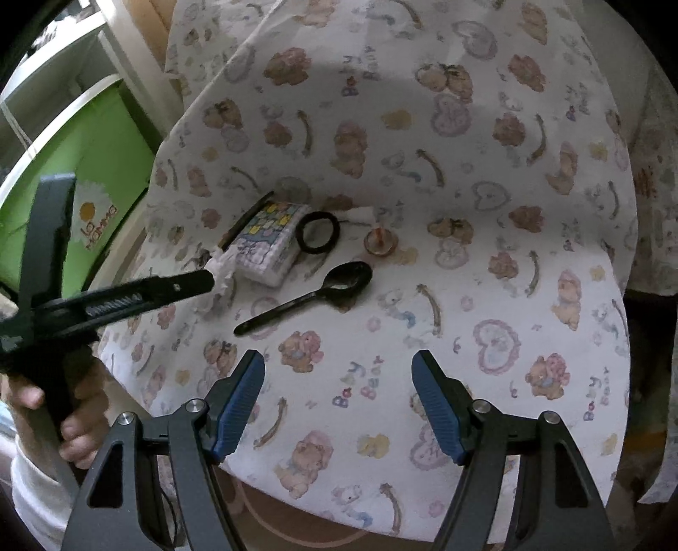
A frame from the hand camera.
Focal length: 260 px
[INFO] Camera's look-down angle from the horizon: 54°
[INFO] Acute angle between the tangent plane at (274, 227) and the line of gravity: 88°
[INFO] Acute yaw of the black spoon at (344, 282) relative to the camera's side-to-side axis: 12°
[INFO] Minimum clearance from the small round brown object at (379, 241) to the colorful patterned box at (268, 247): 5 centimetres
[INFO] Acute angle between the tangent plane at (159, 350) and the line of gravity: 90°
